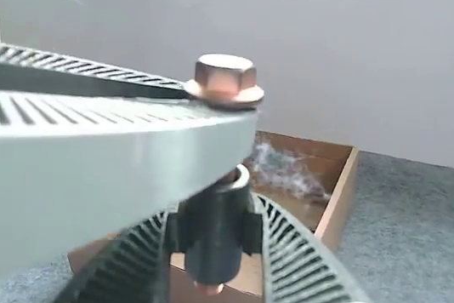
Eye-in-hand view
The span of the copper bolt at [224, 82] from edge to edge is 1.6 cm.
